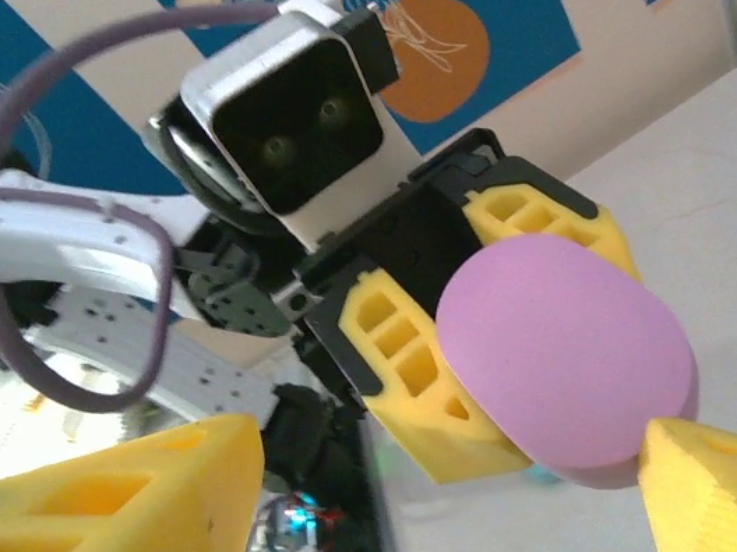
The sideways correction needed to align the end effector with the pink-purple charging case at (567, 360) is 2.2 cm right.
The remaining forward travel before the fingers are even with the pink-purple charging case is 1.5 cm.
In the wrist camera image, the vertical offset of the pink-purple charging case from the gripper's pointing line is 0.6 cm up.
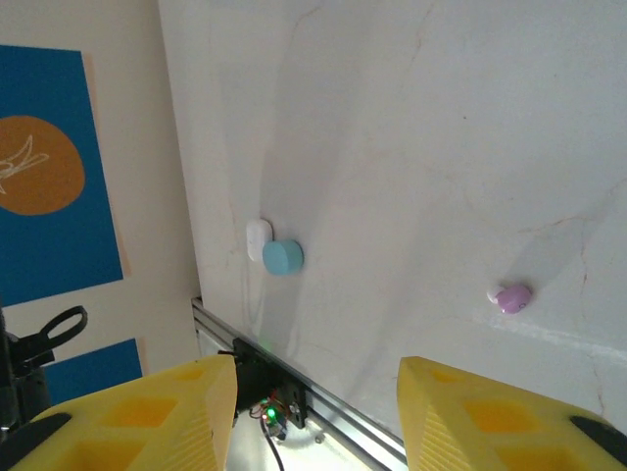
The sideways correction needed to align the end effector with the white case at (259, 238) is 7.2 cm left.
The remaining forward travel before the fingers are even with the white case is 36.8 cm.
